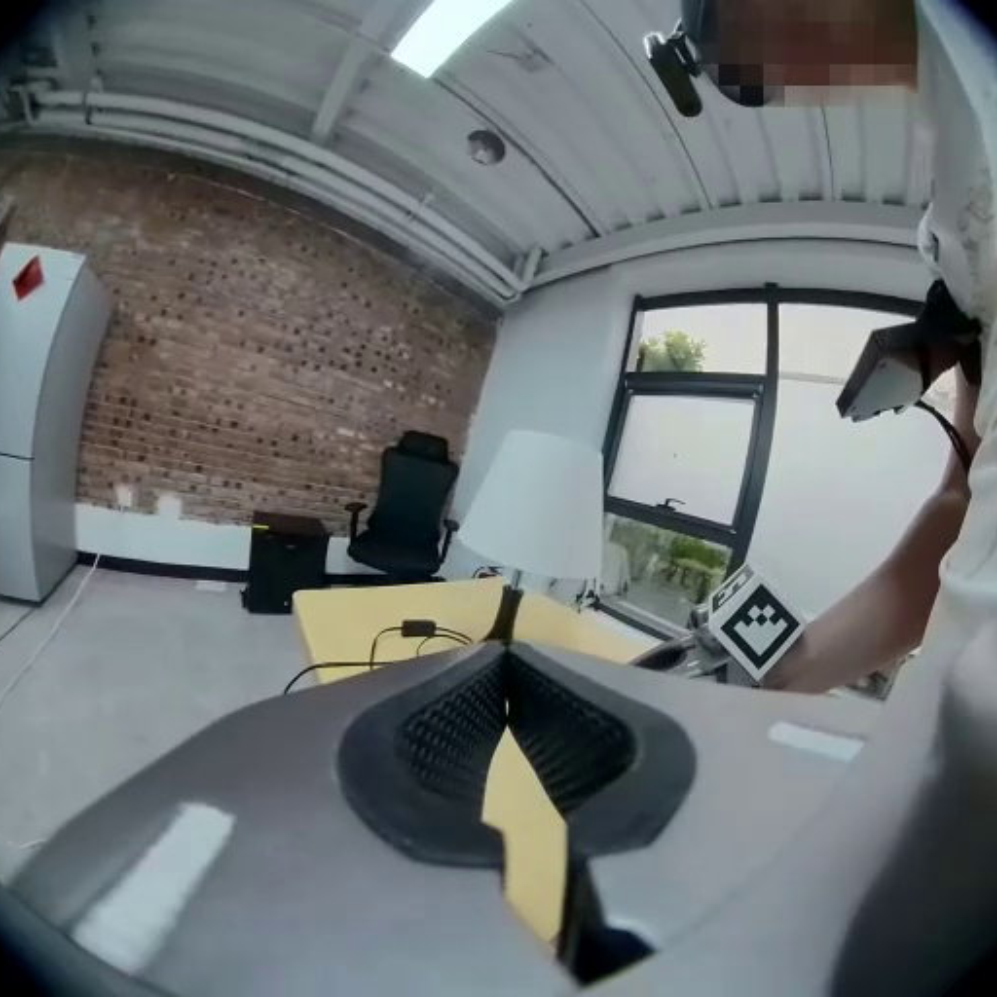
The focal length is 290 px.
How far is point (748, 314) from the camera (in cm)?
132.7
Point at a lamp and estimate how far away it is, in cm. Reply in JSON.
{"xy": [532, 513], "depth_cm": 34.6}
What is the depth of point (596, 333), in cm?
176.9
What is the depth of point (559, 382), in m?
1.936
